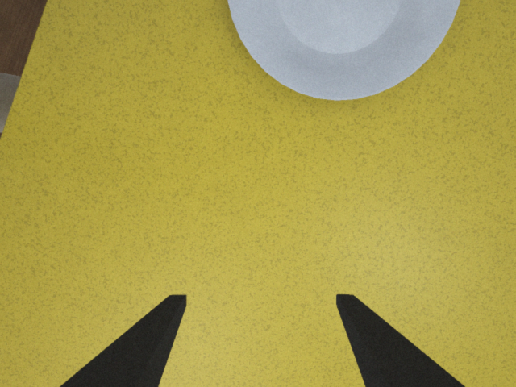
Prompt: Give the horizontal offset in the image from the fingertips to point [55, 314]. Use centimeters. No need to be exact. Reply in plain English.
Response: The lateral shift required before the jaws line up with point [55, 314] is 24 cm left.

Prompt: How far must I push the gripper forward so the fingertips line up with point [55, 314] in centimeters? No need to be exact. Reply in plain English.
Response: The forward distance from the fingertips along the gripper's pointing direction to point [55, 314] is 27 cm.

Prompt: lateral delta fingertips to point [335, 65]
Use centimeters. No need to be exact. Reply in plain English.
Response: Compared with the fingertips, point [335, 65] sits off to the side by 7 cm right.

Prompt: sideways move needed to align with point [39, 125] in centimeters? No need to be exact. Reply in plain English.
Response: The sideways correction needed to align the end effector with point [39, 125] is 24 cm left.

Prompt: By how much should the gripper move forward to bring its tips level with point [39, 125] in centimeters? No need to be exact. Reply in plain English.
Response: Only counting the approach direction, point [39, 125] is forward of the fingertip plane by 27 cm.

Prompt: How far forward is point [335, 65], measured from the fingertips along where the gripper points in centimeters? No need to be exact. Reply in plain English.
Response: The forward distance from the fingertips along the gripper's pointing direction to point [335, 65] is 25 cm.

